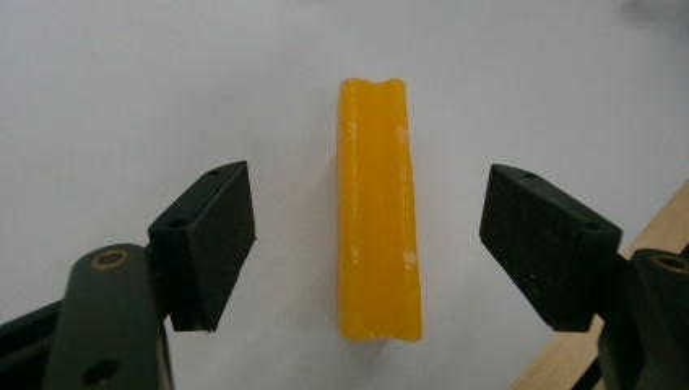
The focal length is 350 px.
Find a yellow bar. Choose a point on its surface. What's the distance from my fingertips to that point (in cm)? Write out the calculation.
Where the fingertips would meet: at (360, 179), depth ≈ 10.8 cm
Yellow bar: at (377, 213), depth ≈ 13.3 cm
Ahead = object depth − fingertip depth = 13.3 − 10.8 = 2.5 cm
Right of the fingertips ≈ 0.8 cm
Down from the fingertips ≈ 1.2 cm
Total distance = √(ahead² + right² + down²) = √(2.5² + 0.8² + 1.2²) = 2.9 cm
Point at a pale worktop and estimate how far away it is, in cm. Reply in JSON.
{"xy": [122, 83], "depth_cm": 22.1}
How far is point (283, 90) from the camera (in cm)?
22.7
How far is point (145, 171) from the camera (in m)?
0.203
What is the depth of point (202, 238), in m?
0.076
